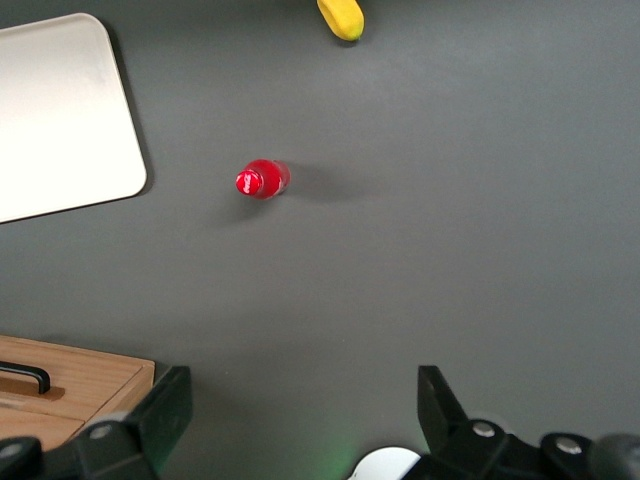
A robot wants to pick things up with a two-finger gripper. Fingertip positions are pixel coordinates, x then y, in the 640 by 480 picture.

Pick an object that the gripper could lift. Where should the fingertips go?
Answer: [[257, 156], [264, 205]]

